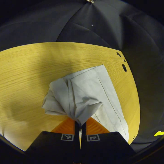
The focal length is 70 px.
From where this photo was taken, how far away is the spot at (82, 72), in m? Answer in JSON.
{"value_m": 0.177}

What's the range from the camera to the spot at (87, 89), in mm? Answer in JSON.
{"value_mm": 169}

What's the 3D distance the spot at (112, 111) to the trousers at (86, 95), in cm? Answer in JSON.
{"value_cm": 12.7}

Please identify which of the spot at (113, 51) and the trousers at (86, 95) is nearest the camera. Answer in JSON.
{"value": "trousers at (86, 95)"}

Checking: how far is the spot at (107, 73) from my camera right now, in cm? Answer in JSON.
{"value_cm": 23.9}

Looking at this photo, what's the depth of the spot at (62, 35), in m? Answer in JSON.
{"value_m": 0.411}

